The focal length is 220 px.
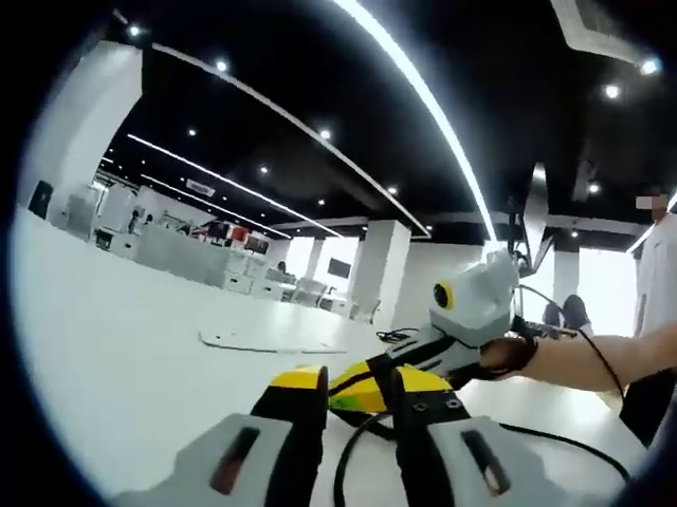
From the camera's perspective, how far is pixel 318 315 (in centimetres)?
89.1

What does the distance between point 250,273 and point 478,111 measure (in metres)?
3.111

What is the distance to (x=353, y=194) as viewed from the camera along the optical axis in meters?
4.203

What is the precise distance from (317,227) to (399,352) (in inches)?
242.65

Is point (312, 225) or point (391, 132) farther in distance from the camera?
point (312, 225)

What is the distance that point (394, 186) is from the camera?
366.3 cm

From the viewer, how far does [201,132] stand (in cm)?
268.7

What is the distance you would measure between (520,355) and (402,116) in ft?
8.793

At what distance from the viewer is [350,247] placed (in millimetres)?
6042

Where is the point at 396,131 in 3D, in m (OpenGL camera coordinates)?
(0.512, 1.613, -2.432)

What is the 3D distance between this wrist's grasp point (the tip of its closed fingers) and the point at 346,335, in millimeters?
540

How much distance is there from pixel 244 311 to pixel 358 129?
2744mm

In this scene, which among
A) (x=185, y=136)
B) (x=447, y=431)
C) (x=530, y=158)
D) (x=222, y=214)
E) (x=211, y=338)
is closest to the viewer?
(x=447, y=431)

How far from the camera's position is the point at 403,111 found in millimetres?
2072

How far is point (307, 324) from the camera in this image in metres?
0.633

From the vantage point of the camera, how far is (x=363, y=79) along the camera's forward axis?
5.718 ft

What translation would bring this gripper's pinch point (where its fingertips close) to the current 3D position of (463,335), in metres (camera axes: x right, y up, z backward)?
(0.092, -0.012, -0.037)

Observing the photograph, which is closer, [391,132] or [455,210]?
[391,132]

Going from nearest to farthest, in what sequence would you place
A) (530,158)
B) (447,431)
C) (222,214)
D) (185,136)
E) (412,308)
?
(447,431), (530,158), (185,136), (412,308), (222,214)

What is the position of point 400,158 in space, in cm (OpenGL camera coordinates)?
(64.9, 145.8, -293.8)

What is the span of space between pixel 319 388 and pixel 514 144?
116.05 inches

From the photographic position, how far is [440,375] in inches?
5.76

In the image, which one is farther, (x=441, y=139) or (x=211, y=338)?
(x=441, y=139)

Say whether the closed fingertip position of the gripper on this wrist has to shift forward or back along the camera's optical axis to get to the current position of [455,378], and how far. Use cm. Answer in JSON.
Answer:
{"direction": "forward", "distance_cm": 2.4}

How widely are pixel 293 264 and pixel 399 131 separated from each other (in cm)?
465.0

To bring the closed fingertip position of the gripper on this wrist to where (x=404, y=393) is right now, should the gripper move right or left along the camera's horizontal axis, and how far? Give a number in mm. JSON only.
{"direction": "right", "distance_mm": 23}

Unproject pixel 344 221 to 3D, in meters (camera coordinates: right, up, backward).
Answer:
(-0.272, 0.961, -5.469)
